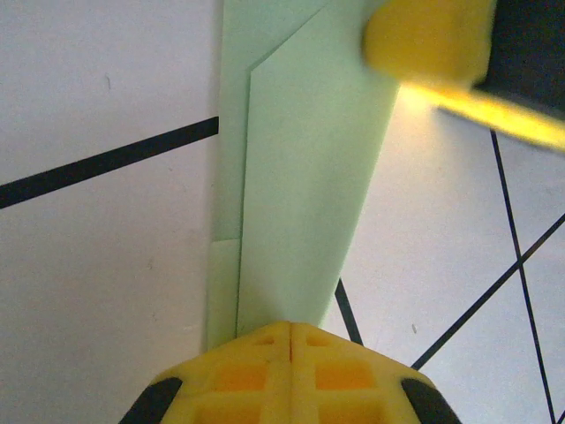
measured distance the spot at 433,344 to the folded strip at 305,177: 3.3 in
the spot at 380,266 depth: 4.5 in
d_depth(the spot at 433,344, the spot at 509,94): 2.1 in
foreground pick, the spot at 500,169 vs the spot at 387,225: the spot at 387,225
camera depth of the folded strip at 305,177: 3.8 in
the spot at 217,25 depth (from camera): 3.3 in
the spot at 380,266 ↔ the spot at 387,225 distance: 0.5 in
